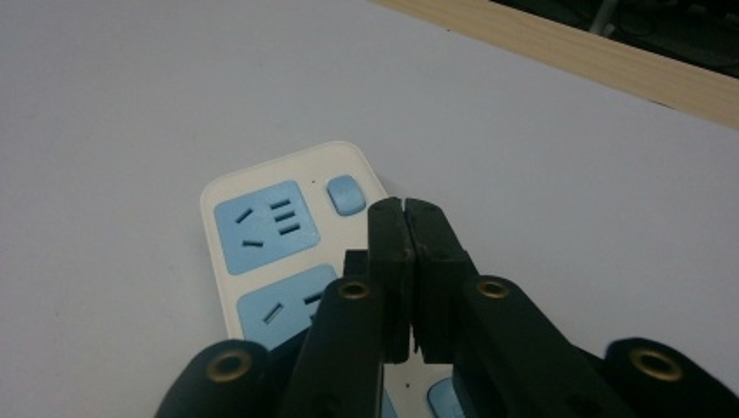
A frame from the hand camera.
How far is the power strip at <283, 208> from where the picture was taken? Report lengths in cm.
approximately 14.6 cm
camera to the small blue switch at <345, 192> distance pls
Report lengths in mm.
approximately 148 mm
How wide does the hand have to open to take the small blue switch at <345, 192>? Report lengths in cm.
approximately 1.2 cm
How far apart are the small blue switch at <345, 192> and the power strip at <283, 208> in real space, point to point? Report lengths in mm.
approximately 25 mm
